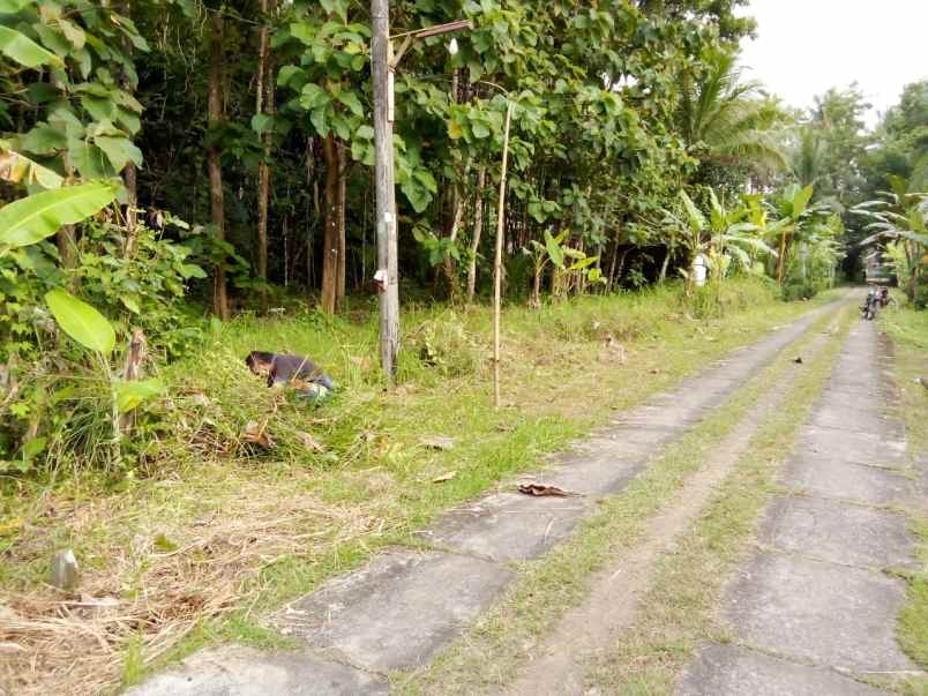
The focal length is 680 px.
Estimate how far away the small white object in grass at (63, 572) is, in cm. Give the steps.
Edge pixels: (67, 549), (63, 590)
Physical span ≈ 13.4 cm
Apparent span = √((67 − 63)² + (590 − 549)²) = 41 px
Distance from the camera = focal length × physical span / apparent span = 680 × 13.4 / 41 = 222.2 cm
